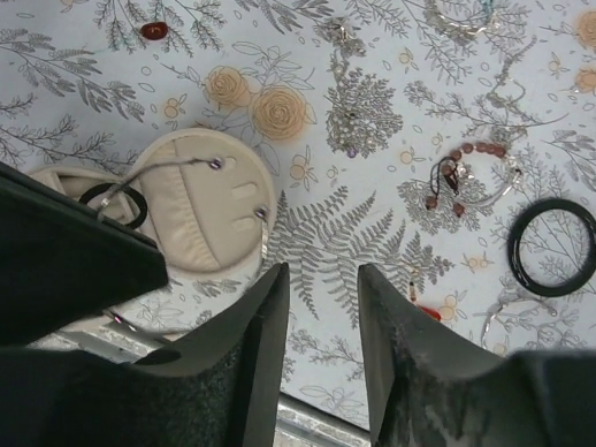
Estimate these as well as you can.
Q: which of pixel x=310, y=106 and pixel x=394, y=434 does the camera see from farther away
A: pixel x=310, y=106
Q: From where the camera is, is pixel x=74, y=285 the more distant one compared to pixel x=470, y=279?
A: no
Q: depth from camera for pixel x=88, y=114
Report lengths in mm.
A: 317
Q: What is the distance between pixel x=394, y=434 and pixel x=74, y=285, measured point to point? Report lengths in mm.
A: 104
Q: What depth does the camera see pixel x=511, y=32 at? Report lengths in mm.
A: 326
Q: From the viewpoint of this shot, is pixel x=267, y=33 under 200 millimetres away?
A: no
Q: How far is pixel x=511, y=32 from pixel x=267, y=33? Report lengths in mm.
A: 182
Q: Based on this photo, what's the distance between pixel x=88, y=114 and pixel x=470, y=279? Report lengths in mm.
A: 302
